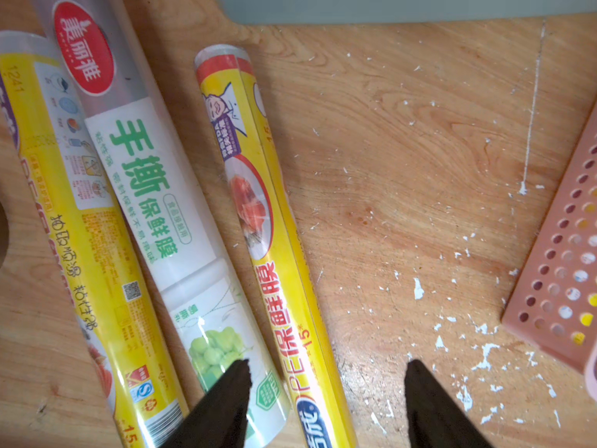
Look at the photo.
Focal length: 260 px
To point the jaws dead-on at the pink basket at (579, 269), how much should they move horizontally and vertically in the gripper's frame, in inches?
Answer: You'd move 8.0 in to the right and 1.4 in down.
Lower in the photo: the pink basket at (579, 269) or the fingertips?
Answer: In the photo, the fingertips appear lower than the pink basket at (579, 269).
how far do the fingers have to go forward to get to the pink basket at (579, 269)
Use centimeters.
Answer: 10.6 cm or so.
